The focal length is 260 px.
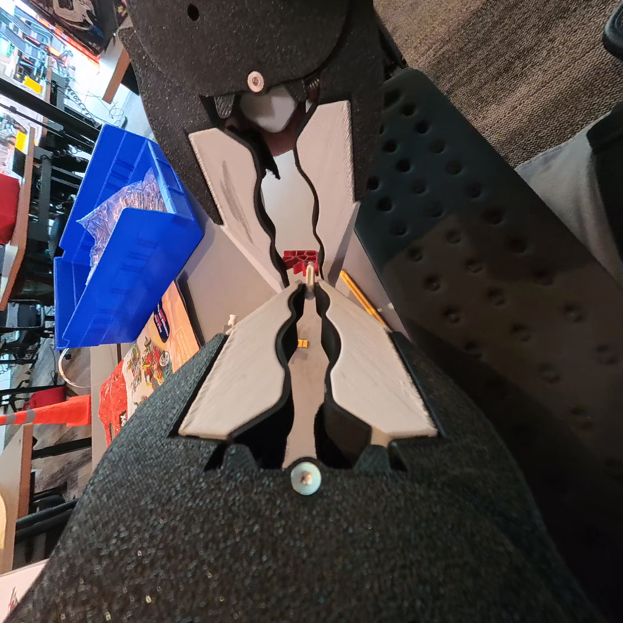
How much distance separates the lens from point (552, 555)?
0.147ft

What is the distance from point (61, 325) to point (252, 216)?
18.81 inches

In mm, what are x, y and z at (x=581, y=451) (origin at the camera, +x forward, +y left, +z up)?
(119, -123, -64)

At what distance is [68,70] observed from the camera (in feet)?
11.319

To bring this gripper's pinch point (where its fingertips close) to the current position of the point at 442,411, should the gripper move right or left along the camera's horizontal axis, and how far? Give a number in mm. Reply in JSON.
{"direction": "right", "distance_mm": 34}

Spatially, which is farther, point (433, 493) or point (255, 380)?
point (255, 380)

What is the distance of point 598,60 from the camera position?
2.233 ft

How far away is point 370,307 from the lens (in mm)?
206

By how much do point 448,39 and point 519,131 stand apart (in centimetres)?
47.5

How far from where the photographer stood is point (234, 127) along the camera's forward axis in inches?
4.69

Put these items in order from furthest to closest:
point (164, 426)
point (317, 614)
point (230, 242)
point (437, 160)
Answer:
point (230, 242)
point (437, 160)
point (164, 426)
point (317, 614)

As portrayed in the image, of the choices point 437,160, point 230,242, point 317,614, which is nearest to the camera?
point 317,614

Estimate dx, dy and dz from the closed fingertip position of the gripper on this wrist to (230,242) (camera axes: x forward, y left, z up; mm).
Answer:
(184, 104, 73)

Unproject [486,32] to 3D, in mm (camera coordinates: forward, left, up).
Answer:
(847, -567, 903)

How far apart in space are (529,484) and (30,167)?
2910 millimetres

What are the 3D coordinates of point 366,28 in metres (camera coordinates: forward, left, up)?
(0.092, -0.019, 0.099)

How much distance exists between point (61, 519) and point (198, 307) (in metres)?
1.285

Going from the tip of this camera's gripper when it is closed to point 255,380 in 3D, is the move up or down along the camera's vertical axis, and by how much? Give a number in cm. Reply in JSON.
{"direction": "down", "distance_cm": 3.6}

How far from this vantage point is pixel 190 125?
0.108 metres

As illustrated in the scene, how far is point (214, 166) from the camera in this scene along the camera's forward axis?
118mm

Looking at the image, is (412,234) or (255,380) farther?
(412,234)

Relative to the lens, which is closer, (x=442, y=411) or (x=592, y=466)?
(x=442, y=411)

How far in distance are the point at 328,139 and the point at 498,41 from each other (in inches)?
47.40

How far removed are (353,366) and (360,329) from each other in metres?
0.019

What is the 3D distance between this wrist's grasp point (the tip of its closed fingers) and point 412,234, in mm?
82

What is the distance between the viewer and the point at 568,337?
4.99 inches

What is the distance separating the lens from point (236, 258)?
0.325 meters
